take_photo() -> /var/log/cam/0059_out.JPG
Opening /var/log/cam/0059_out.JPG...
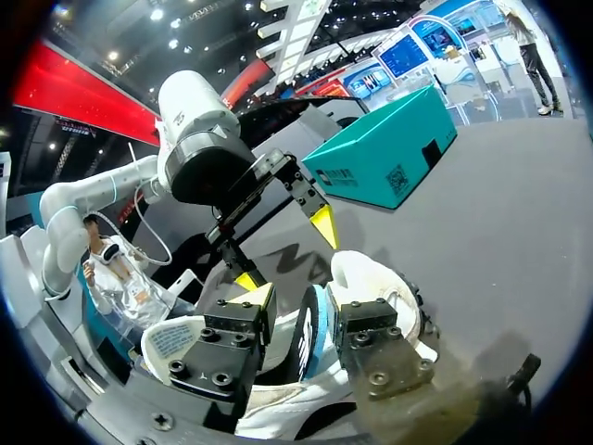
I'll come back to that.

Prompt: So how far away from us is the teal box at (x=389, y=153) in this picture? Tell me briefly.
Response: 11.9 inches or so.

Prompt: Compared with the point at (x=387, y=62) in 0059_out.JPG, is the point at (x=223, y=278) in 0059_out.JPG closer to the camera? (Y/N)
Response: Y

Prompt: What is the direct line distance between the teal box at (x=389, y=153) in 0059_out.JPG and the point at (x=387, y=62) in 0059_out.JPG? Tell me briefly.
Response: ~285.8 inches

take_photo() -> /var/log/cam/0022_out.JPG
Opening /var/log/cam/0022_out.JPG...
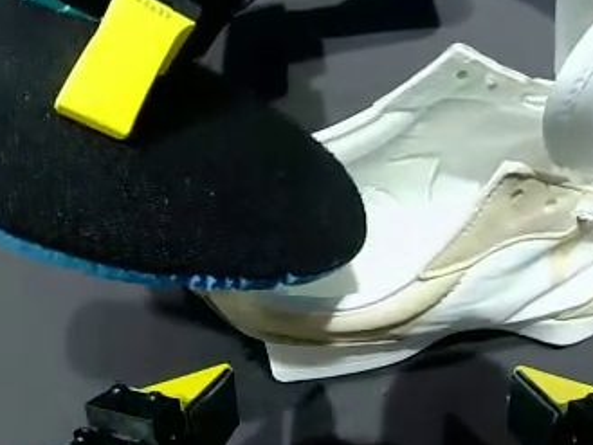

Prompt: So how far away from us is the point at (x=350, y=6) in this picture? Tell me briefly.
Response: Roughly 14.6 inches.

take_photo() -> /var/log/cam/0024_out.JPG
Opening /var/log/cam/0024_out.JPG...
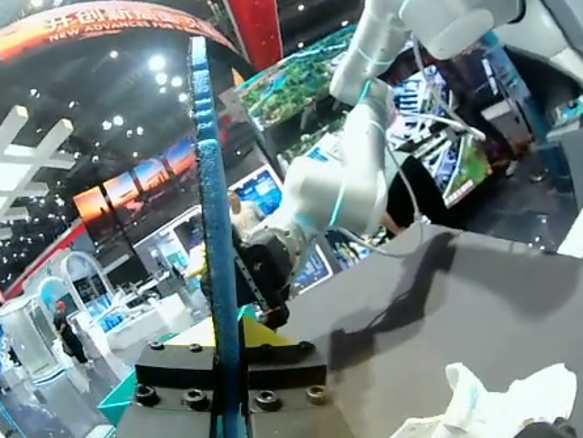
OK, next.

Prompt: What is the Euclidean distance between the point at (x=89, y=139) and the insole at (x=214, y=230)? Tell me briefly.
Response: 269.4 inches or so.

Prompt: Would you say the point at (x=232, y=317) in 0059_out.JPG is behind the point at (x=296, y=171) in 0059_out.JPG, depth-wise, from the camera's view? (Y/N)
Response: N

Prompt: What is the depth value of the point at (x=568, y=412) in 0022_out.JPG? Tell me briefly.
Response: Maybe 2.4 inches.

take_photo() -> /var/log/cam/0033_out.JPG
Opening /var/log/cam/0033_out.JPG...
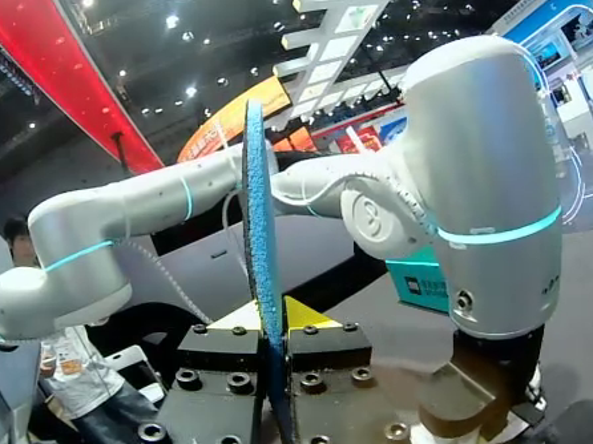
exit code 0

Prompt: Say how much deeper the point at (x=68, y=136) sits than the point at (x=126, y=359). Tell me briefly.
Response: Roughly 130.7 inches.

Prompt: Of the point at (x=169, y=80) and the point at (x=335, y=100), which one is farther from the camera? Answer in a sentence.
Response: That's the point at (x=335, y=100).

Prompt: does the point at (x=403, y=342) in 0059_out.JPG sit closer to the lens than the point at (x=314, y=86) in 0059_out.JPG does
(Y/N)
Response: Y

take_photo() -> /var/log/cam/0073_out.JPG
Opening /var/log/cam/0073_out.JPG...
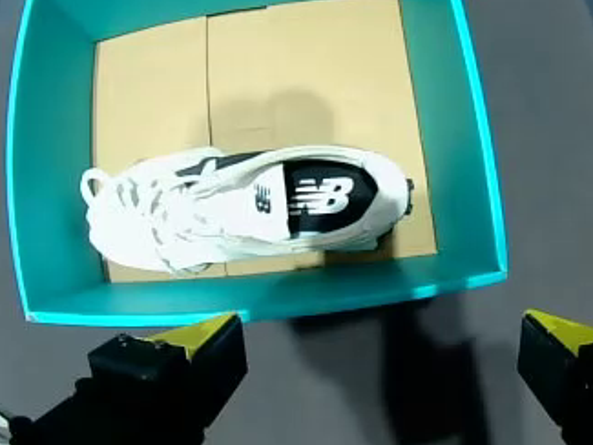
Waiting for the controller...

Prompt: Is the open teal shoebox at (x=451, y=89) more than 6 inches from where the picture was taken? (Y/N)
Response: Y

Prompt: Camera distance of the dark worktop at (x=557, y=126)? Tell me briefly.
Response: 14.2 inches from the camera.

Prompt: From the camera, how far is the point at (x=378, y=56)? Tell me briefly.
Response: Estimated at 14.3 inches.

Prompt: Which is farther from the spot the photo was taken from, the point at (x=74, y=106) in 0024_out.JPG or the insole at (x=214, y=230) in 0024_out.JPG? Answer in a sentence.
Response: That would be the point at (x=74, y=106) in 0024_out.JPG.

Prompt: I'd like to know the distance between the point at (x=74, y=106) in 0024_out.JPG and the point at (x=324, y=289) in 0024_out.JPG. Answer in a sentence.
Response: It's about 227.4 inches.

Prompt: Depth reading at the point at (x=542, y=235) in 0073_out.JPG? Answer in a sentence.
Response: That's 14.3 inches.

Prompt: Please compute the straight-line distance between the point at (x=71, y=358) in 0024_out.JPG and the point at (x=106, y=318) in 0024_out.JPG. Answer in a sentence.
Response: That's roughly 50.5 inches.

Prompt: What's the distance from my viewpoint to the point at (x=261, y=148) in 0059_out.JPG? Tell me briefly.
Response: Depth: 93.2 inches.

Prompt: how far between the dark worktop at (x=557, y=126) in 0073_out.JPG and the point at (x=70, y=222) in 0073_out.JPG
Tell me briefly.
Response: ~21.2 inches

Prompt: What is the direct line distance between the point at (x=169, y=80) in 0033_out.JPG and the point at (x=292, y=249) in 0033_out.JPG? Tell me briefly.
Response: Roughly 202.3 inches.

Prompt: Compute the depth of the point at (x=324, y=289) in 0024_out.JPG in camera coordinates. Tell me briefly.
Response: 35.9 inches or so.

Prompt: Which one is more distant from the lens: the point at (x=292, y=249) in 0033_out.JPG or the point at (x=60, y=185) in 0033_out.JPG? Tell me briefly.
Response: the point at (x=60, y=185) in 0033_out.JPG

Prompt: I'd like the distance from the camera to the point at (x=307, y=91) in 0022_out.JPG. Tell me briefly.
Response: 12.1 inches from the camera.

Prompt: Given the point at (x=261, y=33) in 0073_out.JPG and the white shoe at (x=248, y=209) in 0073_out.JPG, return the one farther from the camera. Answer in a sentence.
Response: The point at (x=261, y=33) in 0073_out.JPG is farther.

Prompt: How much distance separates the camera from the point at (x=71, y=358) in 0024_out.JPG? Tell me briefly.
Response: About 149.2 inches.

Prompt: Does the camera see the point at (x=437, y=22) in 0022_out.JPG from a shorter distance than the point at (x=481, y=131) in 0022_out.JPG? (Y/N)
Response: N

